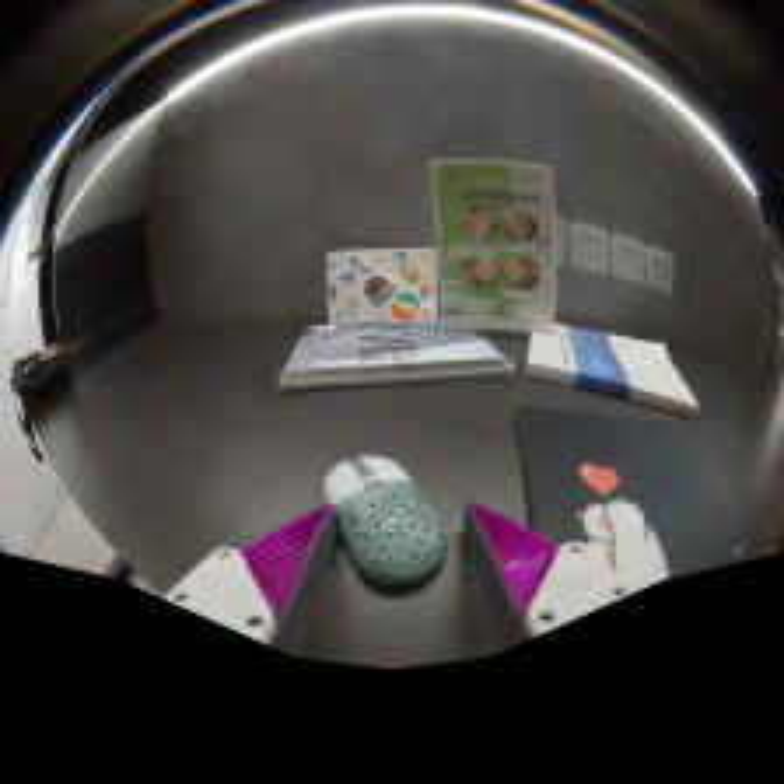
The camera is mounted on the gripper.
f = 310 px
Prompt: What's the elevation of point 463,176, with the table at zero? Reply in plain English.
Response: Point 463,176 is 29.1 cm above the table.

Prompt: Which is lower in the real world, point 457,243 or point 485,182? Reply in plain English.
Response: Of point 457,243 and point 485,182, point 457,243 is lower.

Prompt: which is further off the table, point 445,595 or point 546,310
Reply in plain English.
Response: Of point 445,595 and point 546,310, point 546,310 is higher.

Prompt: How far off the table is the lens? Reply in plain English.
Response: The lens's height over the table is 17.3 cm.

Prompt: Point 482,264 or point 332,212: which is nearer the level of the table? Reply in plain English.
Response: The one that's lower is point 482,264.

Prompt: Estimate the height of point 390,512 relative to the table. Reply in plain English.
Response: Relative to the table, the height of point 390,512 is 4.4 cm.

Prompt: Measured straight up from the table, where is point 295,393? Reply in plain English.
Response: Measured up from the table, point 295,393 is at 0.0 cm.

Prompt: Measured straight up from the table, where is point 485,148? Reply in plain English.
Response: Relative to the table, the height of point 485,148 is 37.5 cm.

